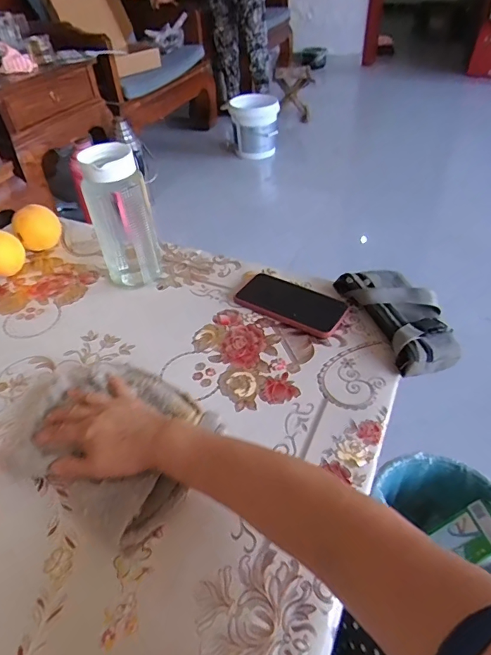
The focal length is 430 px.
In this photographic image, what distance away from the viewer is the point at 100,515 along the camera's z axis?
0.411 metres

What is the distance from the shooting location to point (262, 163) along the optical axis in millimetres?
2370

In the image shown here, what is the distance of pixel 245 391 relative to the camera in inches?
20.98

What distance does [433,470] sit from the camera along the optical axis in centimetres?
75.5

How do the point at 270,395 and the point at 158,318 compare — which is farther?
the point at 158,318

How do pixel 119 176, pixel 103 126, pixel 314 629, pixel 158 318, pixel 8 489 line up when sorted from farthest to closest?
pixel 103 126
pixel 158 318
pixel 119 176
pixel 8 489
pixel 314 629

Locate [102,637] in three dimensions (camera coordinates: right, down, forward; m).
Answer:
(-0.120, 0.259, 0.356)

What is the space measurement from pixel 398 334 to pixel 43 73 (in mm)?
1627

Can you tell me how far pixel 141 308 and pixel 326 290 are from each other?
29.2 cm

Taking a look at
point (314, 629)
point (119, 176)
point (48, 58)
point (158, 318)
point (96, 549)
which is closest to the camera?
point (314, 629)

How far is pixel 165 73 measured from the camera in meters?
2.129

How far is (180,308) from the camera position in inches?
25.71

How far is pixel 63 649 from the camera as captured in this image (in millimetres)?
351

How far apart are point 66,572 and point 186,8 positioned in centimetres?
258.6

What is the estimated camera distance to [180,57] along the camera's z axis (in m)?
2.179

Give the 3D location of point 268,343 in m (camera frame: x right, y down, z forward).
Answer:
(0.032, 0.022, 0.595)

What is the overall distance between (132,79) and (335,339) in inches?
81.55

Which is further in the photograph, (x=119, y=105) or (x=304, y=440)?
(x=119, y=105)

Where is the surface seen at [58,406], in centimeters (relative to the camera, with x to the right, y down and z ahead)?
(-22.4, 9.4, 50.7)

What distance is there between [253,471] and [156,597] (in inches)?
5.80

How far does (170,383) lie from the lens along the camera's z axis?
1.803ft

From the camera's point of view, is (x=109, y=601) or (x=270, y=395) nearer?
(x=109, y=601)

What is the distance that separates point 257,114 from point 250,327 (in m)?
1.835
